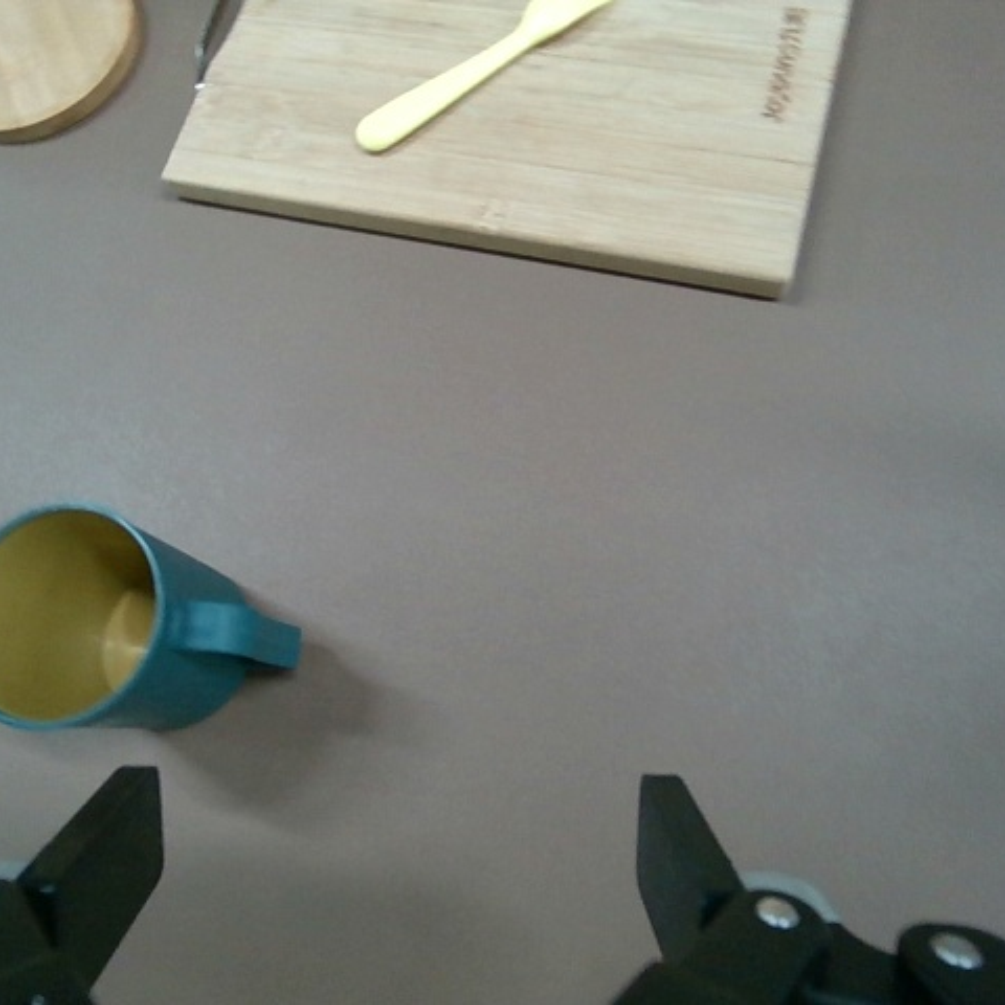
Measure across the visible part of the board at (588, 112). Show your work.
True size ≈ 32.6 cm
Edges: (220, 50), (819, 151)
Size in pixels = √((819 − 220)² + (151 − 50)²) = 607 px
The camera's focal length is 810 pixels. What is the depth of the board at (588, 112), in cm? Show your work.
Distance = focal length × true size ÷ size in pixels = 810 × 32.6 ÷ 607 = 43.5 cm
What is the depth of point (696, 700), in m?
0.338
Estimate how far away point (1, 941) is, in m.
0.100
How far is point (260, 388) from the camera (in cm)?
40.9
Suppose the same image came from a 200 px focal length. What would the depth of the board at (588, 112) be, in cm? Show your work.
Distance = focal length × true size ÷ size in pixels = 200 × 32.6 ÷ 607 = 10.7 cm
